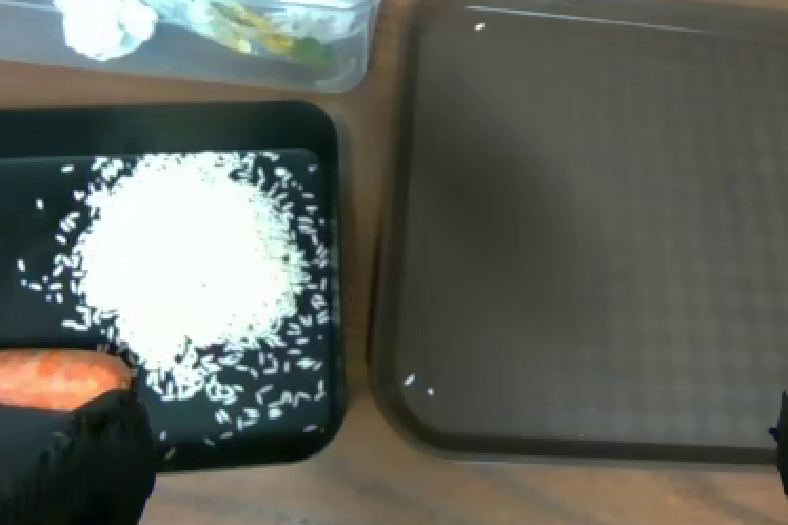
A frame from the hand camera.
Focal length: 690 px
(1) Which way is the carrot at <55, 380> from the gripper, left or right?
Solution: Left.
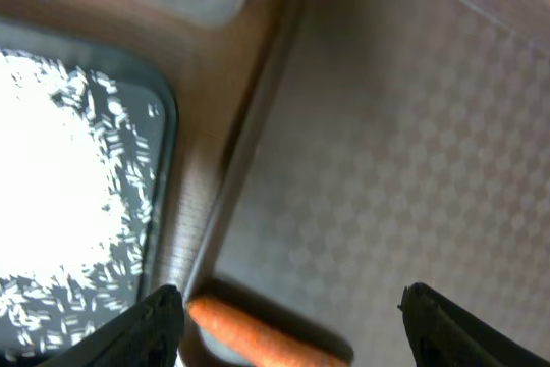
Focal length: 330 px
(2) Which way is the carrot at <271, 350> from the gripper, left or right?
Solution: Left.
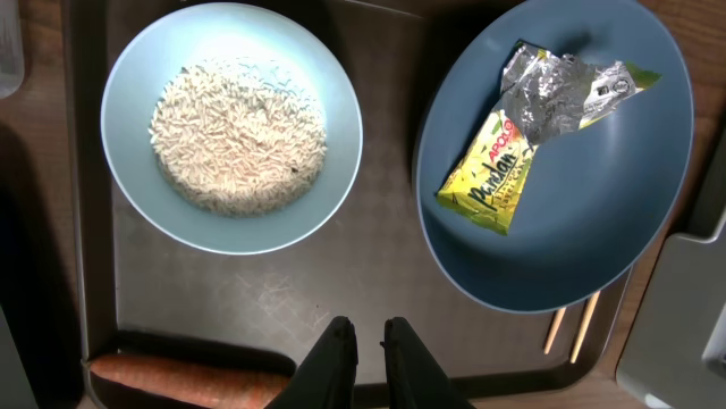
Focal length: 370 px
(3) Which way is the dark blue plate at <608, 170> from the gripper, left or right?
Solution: Right.
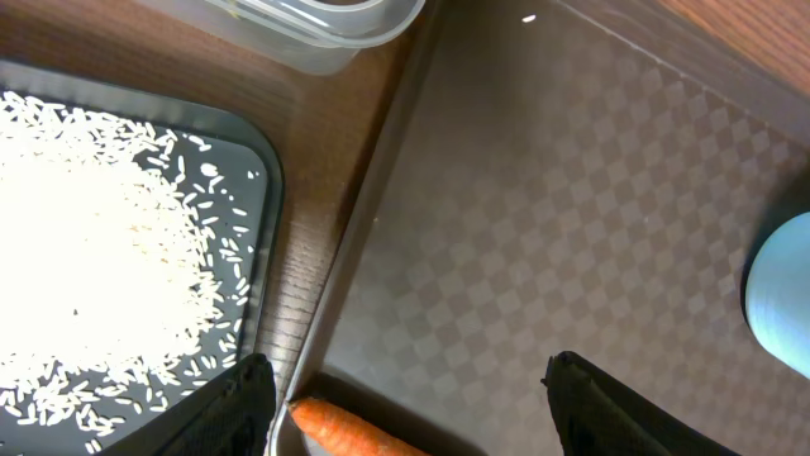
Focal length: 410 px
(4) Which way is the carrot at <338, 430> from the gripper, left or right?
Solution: Left.
